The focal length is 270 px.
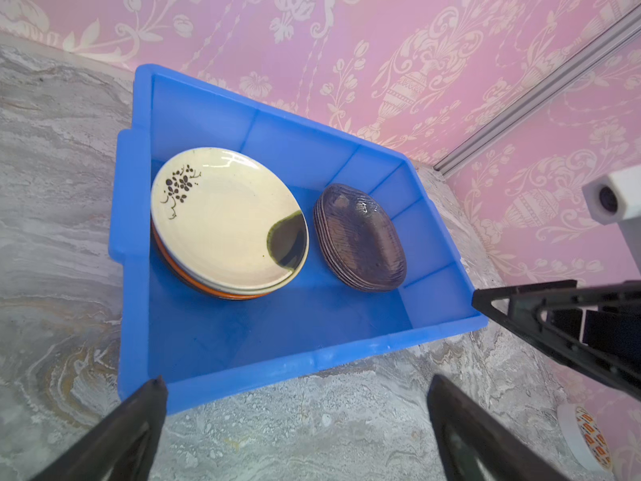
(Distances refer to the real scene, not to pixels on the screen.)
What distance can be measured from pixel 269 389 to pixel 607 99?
2.640 ft

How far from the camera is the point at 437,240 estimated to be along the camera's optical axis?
38.0cm

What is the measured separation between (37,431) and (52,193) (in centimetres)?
16.9

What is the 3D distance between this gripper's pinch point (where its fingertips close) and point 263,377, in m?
0.067

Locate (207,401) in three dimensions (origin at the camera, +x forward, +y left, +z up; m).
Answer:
(0.133, 0.057, -0.076)

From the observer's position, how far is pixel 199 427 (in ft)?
0.663

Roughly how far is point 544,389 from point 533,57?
593 mm

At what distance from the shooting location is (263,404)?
237 mm

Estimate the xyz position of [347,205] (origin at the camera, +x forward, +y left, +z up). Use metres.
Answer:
(0.404, -0.037, 0.048)

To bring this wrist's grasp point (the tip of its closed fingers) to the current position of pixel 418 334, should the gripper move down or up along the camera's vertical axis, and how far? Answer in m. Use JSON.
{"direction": "down", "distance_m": 0.028}

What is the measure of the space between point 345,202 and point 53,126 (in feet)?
1.113

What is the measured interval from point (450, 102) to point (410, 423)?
0.574 metres

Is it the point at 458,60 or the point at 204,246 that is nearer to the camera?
the point at 204,246

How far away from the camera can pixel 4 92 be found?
0.223 m

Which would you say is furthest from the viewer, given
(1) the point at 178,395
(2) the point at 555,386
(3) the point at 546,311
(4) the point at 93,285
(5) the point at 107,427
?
(2) the point at 555,386

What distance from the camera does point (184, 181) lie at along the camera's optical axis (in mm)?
251

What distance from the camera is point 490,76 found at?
572 mm

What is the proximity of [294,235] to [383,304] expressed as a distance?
0.171 meters

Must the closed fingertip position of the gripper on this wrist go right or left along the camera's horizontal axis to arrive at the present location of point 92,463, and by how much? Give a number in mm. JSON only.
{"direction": "left", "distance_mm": 44}

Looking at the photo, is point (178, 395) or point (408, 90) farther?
point (408, 90)

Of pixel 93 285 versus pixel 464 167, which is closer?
pixel 93 285

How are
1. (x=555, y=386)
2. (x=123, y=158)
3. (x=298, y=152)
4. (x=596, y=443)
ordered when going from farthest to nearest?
(x=555, y=386) > (x=596, y=443) > (x=298, y=152) > (x=123, y=158)

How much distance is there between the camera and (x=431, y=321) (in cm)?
37.7

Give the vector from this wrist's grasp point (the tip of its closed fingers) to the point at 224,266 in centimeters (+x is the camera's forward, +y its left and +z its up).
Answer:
(14.4, 7.8, 2.8)

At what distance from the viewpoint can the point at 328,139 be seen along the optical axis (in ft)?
1.094

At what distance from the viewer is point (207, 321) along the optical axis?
236mm

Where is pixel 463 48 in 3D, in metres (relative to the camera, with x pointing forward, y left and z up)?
(0.493, -0.248, 0.315)
